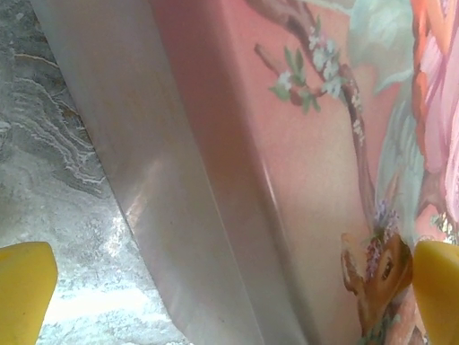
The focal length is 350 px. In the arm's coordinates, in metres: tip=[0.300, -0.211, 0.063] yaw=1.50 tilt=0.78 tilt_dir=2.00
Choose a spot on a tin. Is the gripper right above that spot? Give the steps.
Tin: pixel (292, 93)
Going straight down, the gripper lands at: (229, 262)
Offset right in the image: about -0.005 m (as if seen from straight overhead; perspective puts the point's pixel right of the landing spot)
Offset up in the image: about 0.044 m
Image right, in the arm's axes = (cos(yaw), sin(yaw)) = (cos(1.50), sin(1.50)) = (0.071, 0.997)
Image up, in the arm's axes = (-sin(yaw), cos(yaw)) = (-0.997, 0.071)
Move = offset right * image right + offset up * image up = -0.005 * (0.071, 0.997) + 0.044 * (-0.997, 0.071) = (-0.044, -0.002) m
Goal = tip + move = (0.300, -0.211) + (-0.044, -0.002) = (0.256, -0.213) m
Length of the move = sqrt((-0.044)^2 + (-0.002)^2) = 0.044 m
Lined up (within 0.02 m)? 0.044 >= 0.02, so no
